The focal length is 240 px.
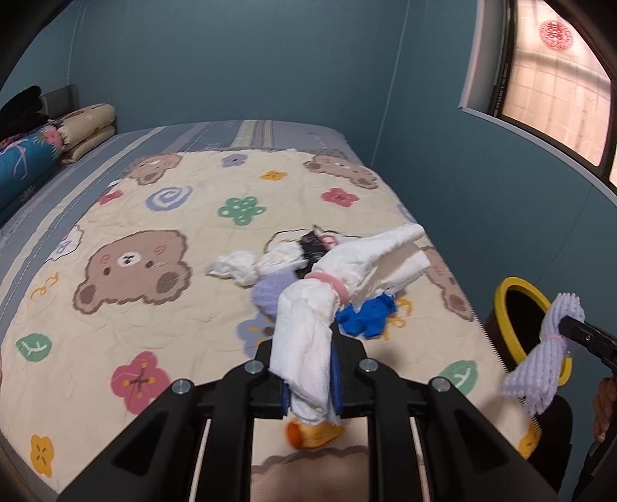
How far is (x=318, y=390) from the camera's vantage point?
0.08 metres

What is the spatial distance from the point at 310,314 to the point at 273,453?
0.18m

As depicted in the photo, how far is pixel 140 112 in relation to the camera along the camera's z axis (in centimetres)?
117.6

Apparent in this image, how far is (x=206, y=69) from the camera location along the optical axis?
1.09m

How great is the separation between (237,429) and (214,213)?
1.462 feet

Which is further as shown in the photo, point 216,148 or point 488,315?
point 216,148

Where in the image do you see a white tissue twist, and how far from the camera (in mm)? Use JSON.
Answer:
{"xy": [251, 267], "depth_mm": 321}

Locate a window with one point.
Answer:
(555, 85)

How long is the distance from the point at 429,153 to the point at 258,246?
1039 mm

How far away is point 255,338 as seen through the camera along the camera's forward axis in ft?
0.89

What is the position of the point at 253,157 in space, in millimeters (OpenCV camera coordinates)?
(-159, -307, 634)

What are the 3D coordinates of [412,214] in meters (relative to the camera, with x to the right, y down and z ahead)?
(0.552, -0.254, 1.157)

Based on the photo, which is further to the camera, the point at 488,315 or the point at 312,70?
the point at 312,70

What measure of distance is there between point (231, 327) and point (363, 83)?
169.1 cm

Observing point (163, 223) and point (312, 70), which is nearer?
point (163, 223)

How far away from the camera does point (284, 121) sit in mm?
1429

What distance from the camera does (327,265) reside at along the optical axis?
0.12 m

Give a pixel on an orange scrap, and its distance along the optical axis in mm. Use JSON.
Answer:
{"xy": [309, 433], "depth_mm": 175}

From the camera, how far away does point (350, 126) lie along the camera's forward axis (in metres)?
1.48

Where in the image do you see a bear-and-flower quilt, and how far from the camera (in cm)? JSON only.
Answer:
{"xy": [127, 216], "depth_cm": 40.1}

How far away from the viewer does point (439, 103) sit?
82.9 cm
